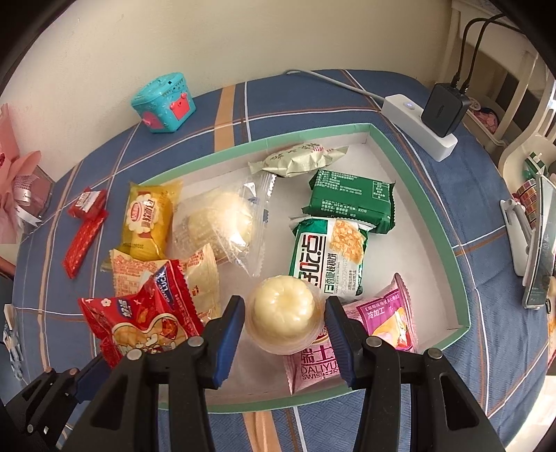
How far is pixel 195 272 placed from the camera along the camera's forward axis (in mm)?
135

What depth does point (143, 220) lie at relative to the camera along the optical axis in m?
0.159

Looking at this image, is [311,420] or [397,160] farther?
[397,160]

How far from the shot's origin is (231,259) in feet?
0.510

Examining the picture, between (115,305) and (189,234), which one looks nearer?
(115,305)

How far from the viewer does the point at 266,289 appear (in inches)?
3.64

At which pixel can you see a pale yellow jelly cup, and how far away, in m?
(281,303), 0.089 m

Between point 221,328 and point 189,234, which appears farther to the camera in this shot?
point 189,234

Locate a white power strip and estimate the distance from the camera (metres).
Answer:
[420,127], 0.202 metres

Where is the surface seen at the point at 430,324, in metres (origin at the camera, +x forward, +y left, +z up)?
(0.145, -0.130, -0.071)

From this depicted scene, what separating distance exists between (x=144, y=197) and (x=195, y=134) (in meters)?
0.149

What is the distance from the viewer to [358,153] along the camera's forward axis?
0.218 m

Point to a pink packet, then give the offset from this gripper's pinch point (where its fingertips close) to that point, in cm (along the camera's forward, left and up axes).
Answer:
[386,313], offset (-0.5, -6.8, -0.9)

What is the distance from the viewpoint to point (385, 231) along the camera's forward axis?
165 millimetres

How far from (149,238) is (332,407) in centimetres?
20.9

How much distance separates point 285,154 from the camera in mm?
181

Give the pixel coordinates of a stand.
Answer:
(517, 251)

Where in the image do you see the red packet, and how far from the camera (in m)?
[139,323], 0.098 m

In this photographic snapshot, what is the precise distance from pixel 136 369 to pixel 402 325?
0.151 metres

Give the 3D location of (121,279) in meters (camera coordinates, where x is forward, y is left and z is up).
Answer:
(0.131, 0.125, -0.027)

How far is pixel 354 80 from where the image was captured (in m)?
0.293

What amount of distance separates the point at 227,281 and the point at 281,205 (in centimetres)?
8.7
